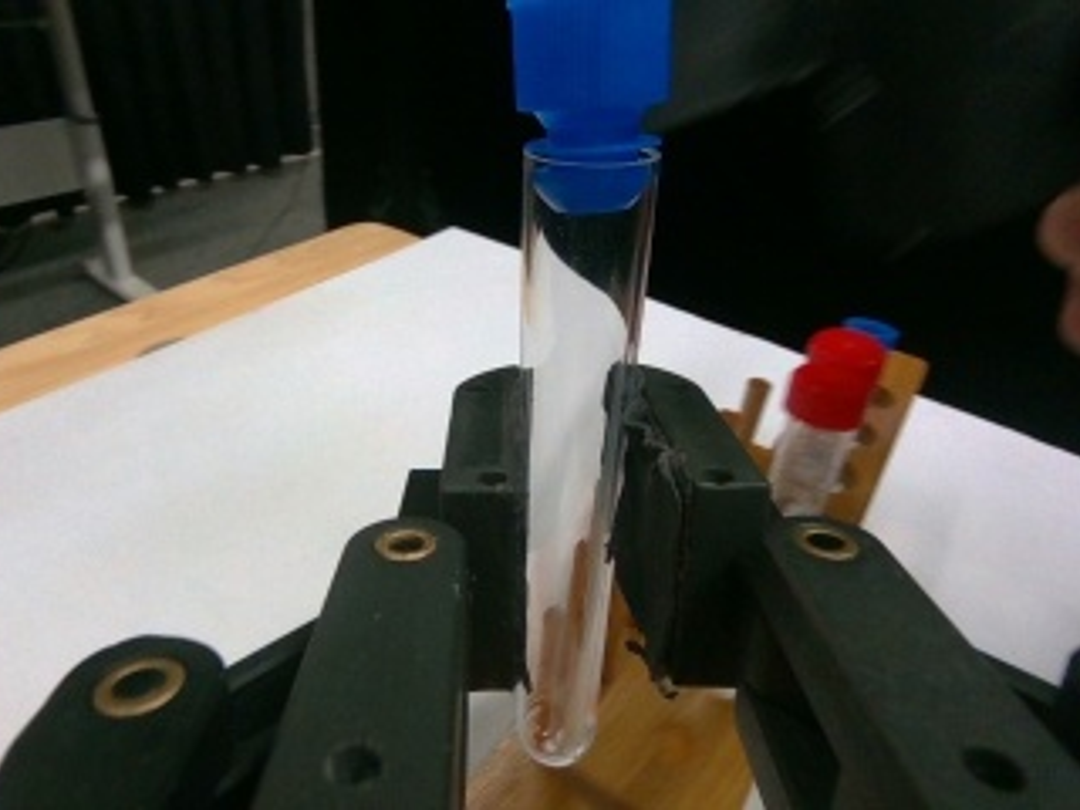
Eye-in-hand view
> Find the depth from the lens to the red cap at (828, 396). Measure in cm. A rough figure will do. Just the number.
19
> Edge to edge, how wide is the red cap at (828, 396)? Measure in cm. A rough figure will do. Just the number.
2
